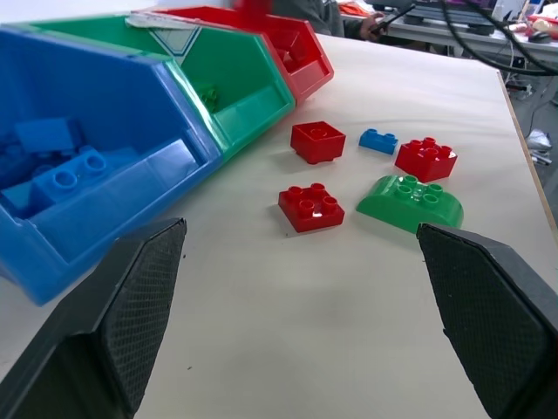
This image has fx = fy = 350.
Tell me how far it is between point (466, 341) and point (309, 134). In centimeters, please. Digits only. 22.4
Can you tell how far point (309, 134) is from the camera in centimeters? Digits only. 28.1
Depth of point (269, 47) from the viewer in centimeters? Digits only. 28.1
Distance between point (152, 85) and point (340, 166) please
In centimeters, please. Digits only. 15.3
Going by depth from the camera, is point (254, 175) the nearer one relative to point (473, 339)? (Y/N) N
